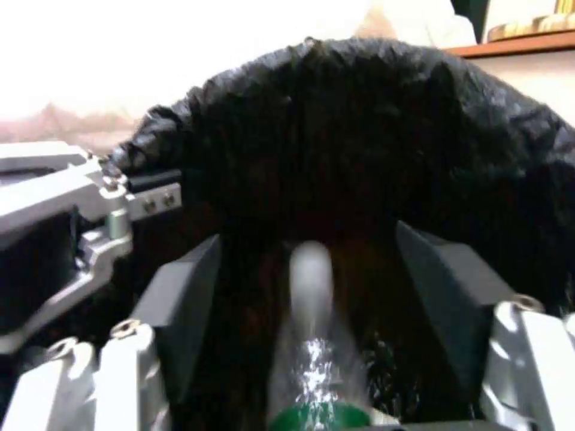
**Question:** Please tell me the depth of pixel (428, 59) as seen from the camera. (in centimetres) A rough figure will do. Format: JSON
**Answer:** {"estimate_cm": 15}

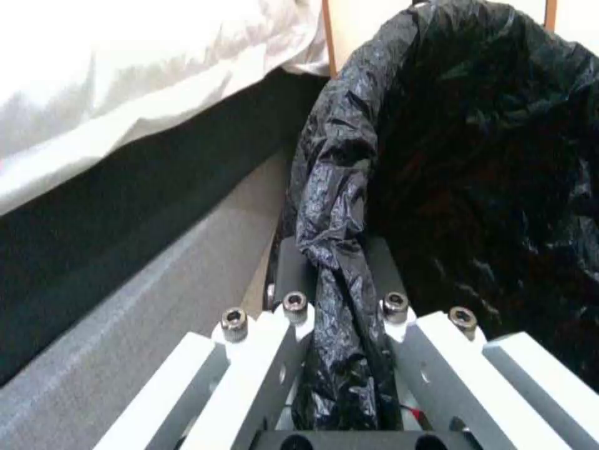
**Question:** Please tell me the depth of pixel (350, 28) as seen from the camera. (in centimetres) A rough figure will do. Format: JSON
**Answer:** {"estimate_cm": 63}

